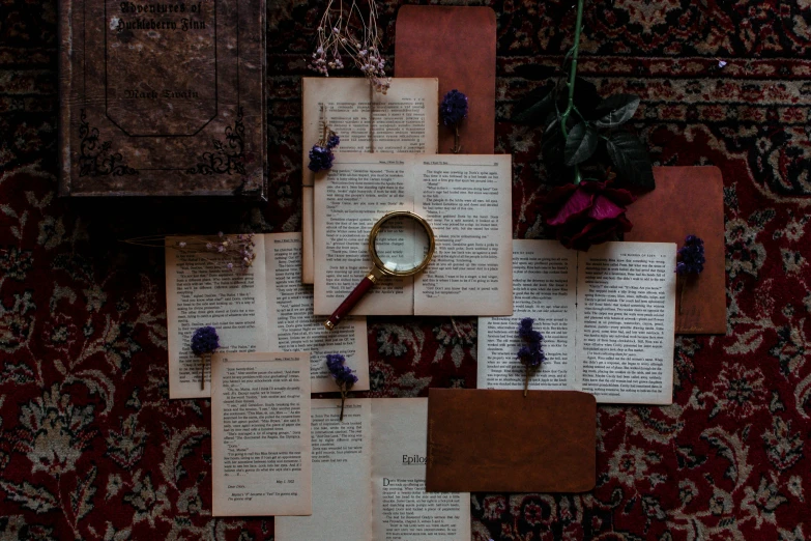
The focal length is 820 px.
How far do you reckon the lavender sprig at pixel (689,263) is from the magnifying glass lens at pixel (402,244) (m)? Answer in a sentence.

distance from the lavender sprig at pixel (689,263) to the magnifying glass lens at pixel (402,244) is roughly 0.301m

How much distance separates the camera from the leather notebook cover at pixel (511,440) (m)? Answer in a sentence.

The camera's distance to the leather notebook cover at pixel (511,440) comes out to 0.870m.

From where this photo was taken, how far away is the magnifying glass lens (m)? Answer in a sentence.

Looking through the camera, the magnifying glass lens is about 0.862m away.

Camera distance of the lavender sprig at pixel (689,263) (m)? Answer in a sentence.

The camera sees the lavender sprig at pixel (689,263) at a depth of 0.859m.

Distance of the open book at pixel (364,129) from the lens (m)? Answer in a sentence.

Looking through the camera, the open book at pixel (364,129) is about 0.865m away.

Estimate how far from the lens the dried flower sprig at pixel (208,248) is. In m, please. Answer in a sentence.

The distance from the camera to the dried flower sprig at pixel (208,248) is 0.862m.

